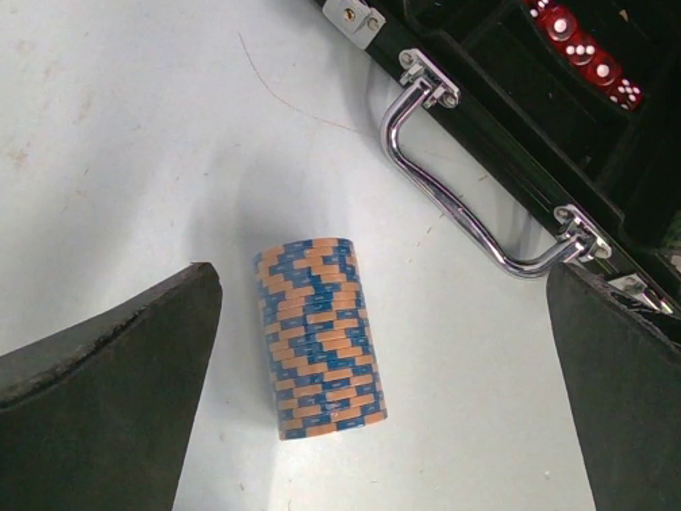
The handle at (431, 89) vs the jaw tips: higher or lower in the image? higher
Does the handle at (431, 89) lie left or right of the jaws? right
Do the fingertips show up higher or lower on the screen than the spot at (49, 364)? higher
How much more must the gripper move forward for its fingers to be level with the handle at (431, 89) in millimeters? 128 mm
